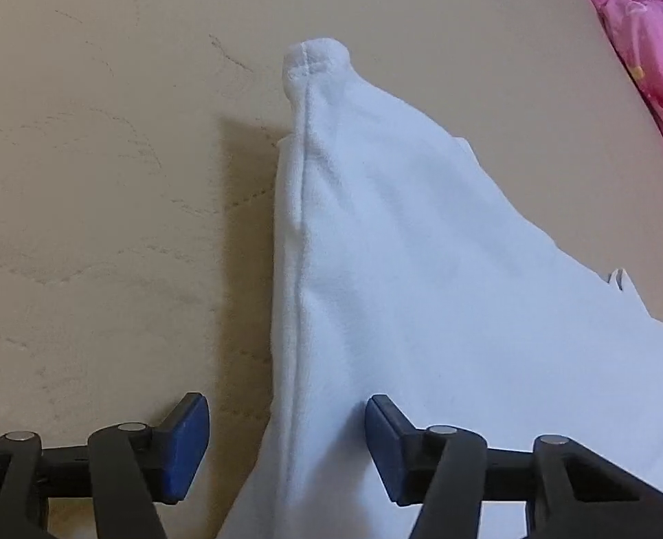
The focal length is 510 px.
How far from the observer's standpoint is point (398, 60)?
0.354m

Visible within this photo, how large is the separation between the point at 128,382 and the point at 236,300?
58 millimetres

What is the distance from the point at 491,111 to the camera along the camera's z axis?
0.416 m

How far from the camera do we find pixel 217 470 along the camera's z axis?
0.161 m

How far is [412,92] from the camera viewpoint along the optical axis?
34.6 cm

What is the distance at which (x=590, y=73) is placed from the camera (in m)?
0.763

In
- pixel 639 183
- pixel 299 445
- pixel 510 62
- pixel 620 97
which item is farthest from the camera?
pixel 620 97

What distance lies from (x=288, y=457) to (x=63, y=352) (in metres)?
0.085

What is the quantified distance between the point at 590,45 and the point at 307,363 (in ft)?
3.382

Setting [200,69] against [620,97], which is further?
[620,97]

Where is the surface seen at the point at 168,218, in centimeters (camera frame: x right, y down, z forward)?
(-6.6, -2.1, 20.2)

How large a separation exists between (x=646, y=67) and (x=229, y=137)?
1259mm

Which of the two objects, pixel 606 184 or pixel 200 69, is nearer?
pixel 200 69

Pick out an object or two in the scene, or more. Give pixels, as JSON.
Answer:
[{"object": "small white garment", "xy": [442, 304]}]

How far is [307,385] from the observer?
15.5 cm

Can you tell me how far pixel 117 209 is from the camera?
189 millimetres

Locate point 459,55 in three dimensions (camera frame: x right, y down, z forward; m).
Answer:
(0.117, -0.192, 0.425)

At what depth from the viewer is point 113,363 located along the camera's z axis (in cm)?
16.7
